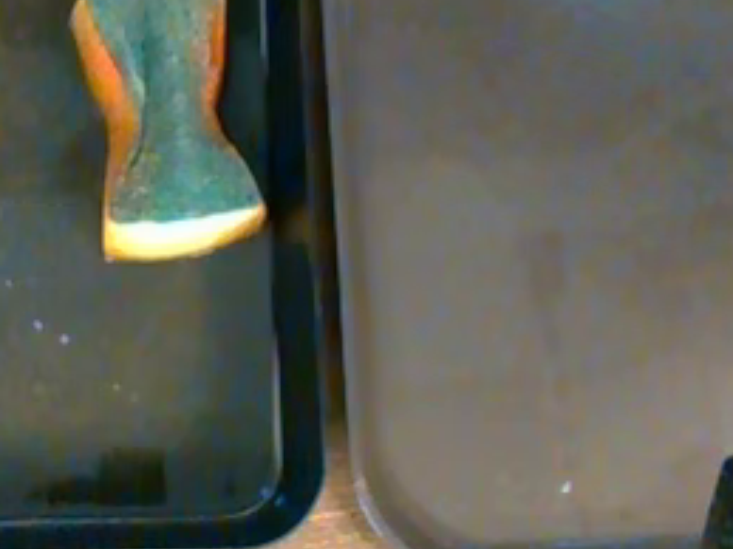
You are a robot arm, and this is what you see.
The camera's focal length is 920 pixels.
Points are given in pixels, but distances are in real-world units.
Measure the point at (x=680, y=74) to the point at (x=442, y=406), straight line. 17.6 cm
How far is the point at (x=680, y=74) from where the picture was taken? 39.3 cm
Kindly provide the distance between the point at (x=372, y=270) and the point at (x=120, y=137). 10.2 cm
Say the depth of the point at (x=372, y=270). 33.9 cm
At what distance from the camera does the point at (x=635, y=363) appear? 35.7 cm
